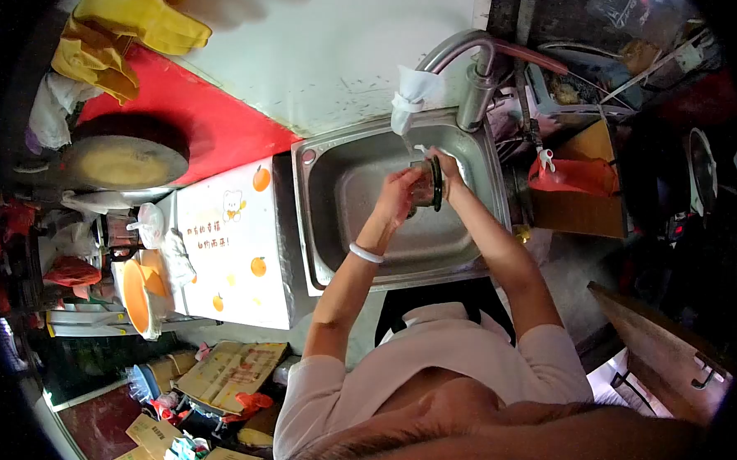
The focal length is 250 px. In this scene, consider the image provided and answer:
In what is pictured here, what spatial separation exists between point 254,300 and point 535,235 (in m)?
1.299

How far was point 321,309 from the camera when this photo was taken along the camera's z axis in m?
0.402

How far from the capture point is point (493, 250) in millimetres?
377

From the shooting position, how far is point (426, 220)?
726 millimetres

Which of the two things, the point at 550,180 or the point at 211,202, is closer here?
the point at 550,180

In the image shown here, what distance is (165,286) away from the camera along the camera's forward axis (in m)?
0.770

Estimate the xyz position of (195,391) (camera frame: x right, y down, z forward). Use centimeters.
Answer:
(-104.9, 98.1, 102.6)

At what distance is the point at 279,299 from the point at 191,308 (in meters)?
0.435

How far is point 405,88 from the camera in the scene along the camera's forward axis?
225 millimetres

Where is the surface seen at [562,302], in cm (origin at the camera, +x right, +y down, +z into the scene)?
(108.5, 41.6, 107.7)

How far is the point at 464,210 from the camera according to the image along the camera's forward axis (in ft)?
1.360

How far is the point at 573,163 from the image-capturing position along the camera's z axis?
0.632 meters

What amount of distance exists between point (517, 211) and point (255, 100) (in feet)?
4.155

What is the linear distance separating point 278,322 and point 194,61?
3.070ft

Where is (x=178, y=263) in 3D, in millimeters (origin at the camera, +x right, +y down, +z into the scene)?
(-703, 127, 742)

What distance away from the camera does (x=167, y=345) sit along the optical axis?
154.2 cm

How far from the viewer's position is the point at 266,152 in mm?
627

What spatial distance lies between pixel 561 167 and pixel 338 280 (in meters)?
0.769

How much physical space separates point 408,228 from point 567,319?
1209mm
